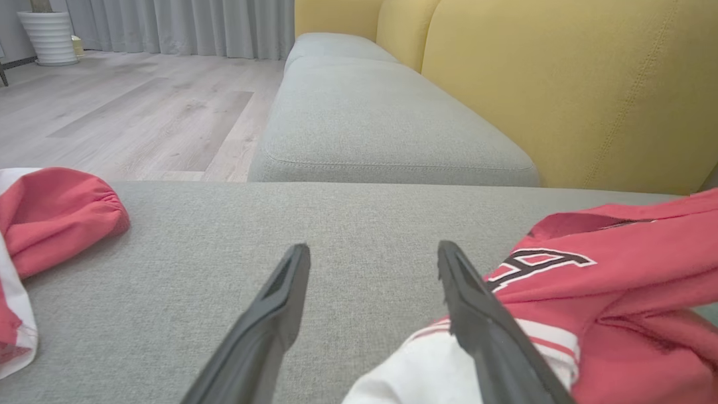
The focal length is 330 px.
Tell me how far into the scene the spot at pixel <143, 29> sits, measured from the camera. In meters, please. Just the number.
3.204
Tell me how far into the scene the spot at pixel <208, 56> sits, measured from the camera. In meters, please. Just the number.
3.355
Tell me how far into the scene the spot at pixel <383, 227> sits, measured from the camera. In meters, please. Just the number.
0.317
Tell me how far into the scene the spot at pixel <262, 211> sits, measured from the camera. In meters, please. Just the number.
0.335
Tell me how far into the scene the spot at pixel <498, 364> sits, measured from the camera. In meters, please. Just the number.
0.065
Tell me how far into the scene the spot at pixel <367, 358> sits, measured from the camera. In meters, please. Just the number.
0.192
